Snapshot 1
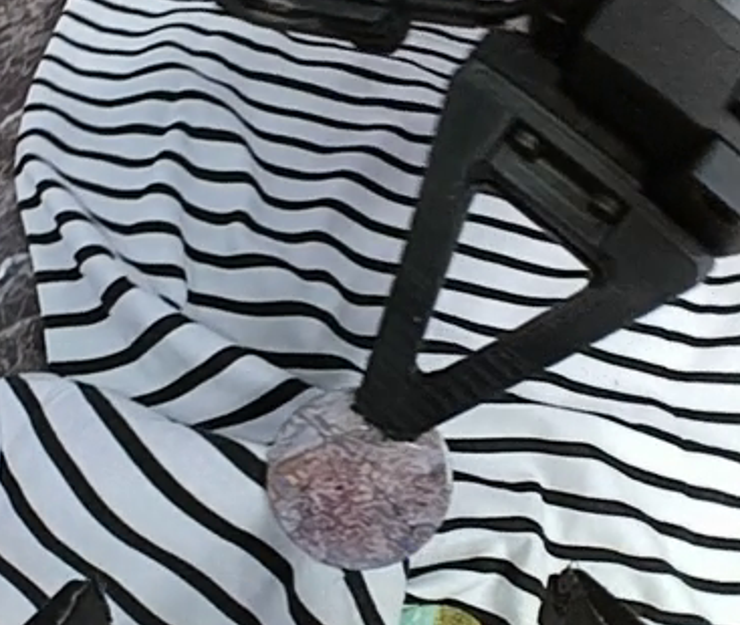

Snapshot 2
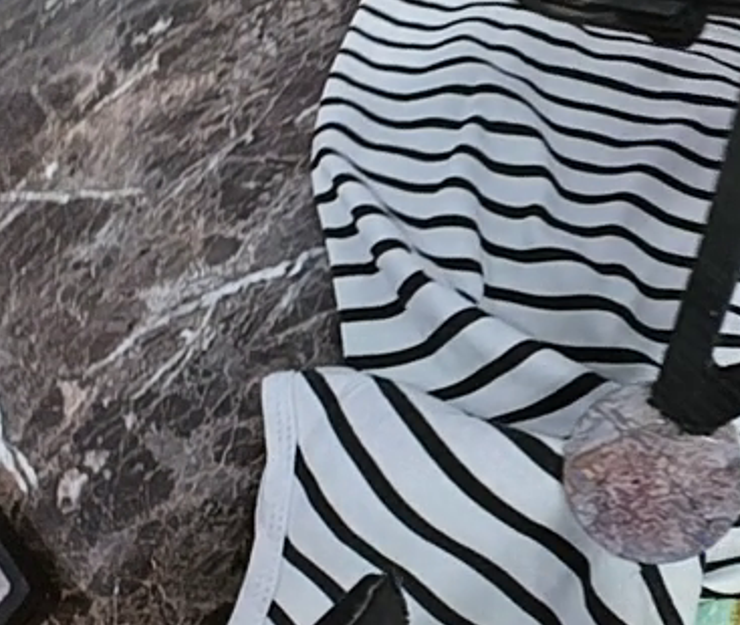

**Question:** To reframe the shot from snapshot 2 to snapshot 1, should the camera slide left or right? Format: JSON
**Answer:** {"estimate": "right"}

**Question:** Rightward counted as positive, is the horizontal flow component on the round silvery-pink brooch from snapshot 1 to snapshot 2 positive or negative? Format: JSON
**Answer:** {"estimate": "positive"}

